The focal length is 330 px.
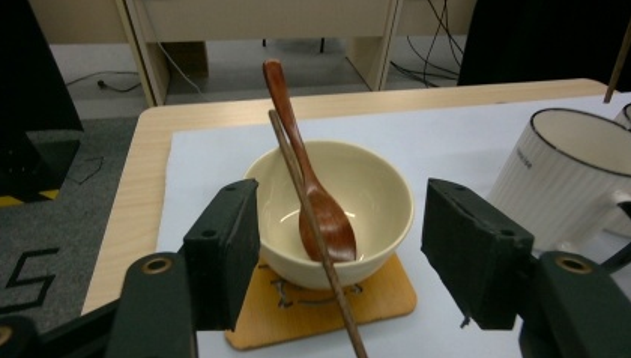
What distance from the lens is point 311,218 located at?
19.9cm

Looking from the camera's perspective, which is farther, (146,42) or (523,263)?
(146,42)

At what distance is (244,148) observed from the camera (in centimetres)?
37.1

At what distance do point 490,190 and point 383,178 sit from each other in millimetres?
153

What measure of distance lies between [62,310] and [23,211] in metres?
0.47

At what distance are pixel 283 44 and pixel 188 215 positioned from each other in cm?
231.1

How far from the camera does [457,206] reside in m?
0.09

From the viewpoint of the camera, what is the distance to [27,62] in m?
1.02

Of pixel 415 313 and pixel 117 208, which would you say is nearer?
pixel 415 313

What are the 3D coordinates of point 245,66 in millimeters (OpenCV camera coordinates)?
(-443, -709, 2061)

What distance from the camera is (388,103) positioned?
1.657 feet

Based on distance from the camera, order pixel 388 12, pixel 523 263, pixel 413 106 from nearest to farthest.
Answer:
pixel 523 263 < pixel 413 106 < pixel 388 12

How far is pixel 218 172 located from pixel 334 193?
13.0cm

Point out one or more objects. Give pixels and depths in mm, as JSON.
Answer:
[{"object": "spoon-holding bowl", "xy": [373, 194], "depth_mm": 268}]

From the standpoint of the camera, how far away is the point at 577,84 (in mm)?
592

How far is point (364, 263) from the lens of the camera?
187 mm

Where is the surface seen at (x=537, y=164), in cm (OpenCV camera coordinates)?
(16.9, -1.1, 24.7)

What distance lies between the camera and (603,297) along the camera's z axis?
0.06 m
